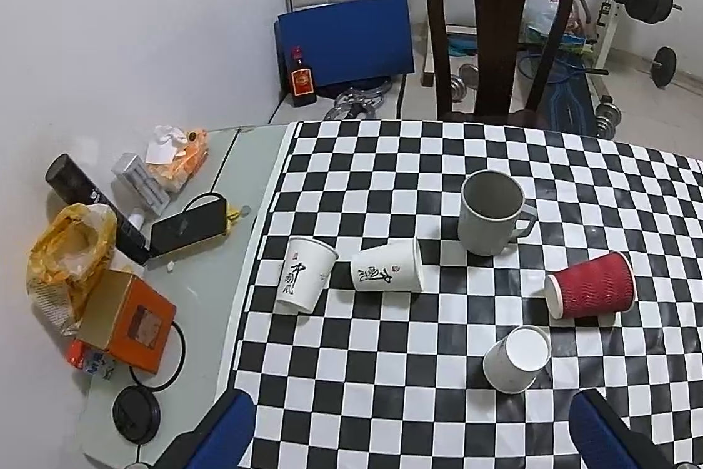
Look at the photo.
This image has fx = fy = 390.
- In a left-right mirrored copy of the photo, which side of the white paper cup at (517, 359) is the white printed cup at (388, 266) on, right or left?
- Right
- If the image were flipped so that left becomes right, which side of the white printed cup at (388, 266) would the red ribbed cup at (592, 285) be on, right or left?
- Left
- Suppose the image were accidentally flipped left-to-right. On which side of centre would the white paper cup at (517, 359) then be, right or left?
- Left
